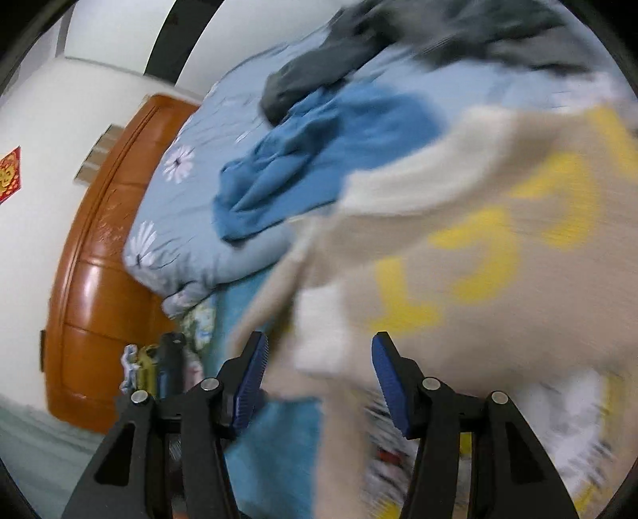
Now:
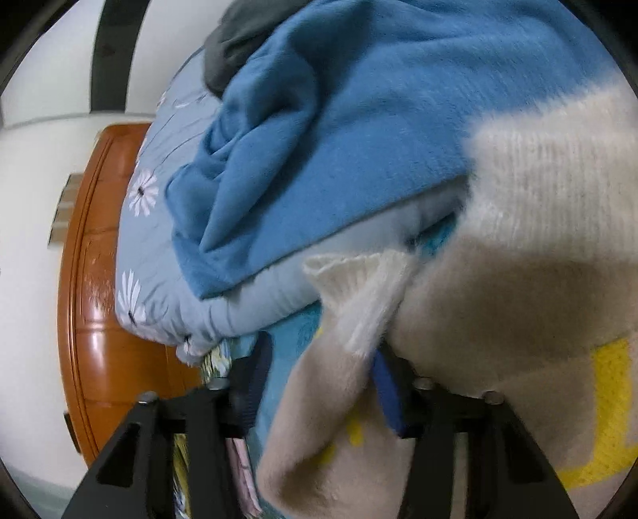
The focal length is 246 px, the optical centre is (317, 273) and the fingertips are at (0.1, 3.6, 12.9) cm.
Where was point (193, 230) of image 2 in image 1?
[233, 198]
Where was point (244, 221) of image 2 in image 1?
[263, 200]
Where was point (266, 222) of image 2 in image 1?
[274, 203]
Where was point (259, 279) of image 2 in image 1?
[261, 234]
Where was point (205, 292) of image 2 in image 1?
[225, 235]
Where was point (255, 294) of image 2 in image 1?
[255, 244]
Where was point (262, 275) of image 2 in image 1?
[263, 232]
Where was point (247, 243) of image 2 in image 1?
[261, 212]
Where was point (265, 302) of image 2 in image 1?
[259, 250]
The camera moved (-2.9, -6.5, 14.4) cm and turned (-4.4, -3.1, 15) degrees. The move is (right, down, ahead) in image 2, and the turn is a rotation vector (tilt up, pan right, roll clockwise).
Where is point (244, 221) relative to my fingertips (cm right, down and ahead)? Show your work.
Match in image 1: (263, 200)
Lens distortion: too large to triangulate
Depth by eye ≈ 16.5 cm
Right of the camera ≈ -5.2 cm
Down from the camera ≈ -3.6 cm
Offset = (right, down, depth) − fingertips = (-5.2, -3.6, 16.5) − (0.1, 3.6, 12.9) = (-5.3, -7.2, 3.6) cm
Would closing now pinch that exact spot? no
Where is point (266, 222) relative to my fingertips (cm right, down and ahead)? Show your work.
Match in image 1: (274, 203)
Lens distortion: too large to triangulate
Depth by eye ≈ 15.7 cm
Right of the camera ≈ -3.4 cm
Down from the camera ≈ -3.3 cm
Offset = (right, down, depth) − fingertips = (-3.4, -3.3, 15.7) − (0.1, 3.6, 12.9) = (-3.5, -6.9, 2.8) cm
Would closing now pinch that exact spot? no
